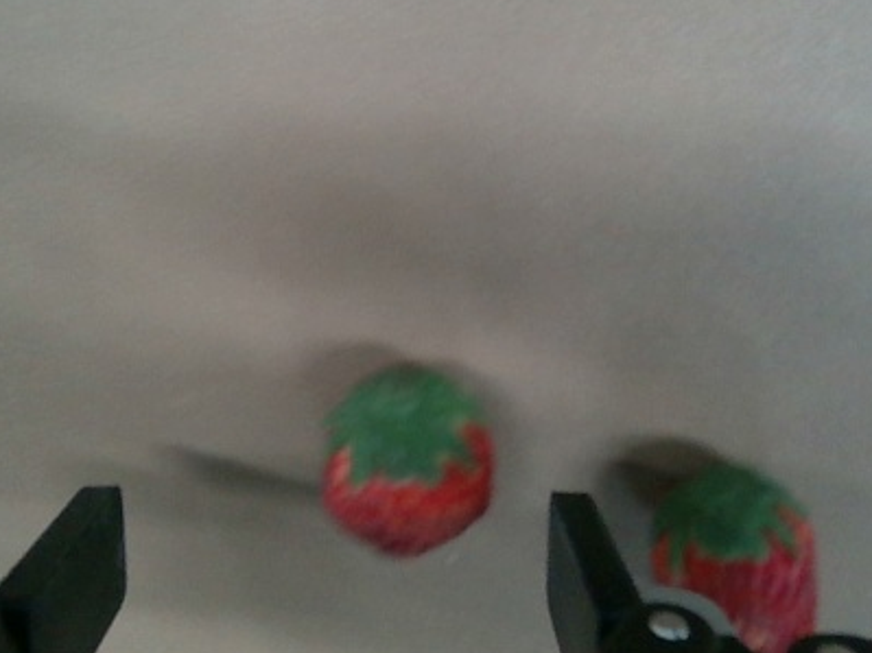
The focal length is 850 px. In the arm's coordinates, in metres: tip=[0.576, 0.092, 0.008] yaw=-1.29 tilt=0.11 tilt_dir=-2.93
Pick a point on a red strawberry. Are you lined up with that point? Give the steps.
Red strawberry: at (409, 461)
Where the gripper would land: (346, 490)
Error right in the image ~ 0.013 m
Error up in the image ~ 0.020 m
Image right, in the arm's axes = (cos(yaw), sin(yaw)) = (cos(-1.29), sin(-1.29)) = (0.277, -0.961)
Image up, in the arm's axes = (-sin(yaw), cos(yaw)) = (0.961, 0.277)
Move = error right * image right + error up * image up = 0.013 * (0.277, -0.961) + 0.020 * (0.961, 0.277) = (0.023, -0.007) m
New position = tip + move = (0.576, 0.092) + (0.023, -0.007) = (0.599, 0.085) m
Distance to move = sqrt(0.023**2 + (-0.007)**2) = 0.024 m
Lined up (within 0.02 m)? 0.024 >= 0.02, so no
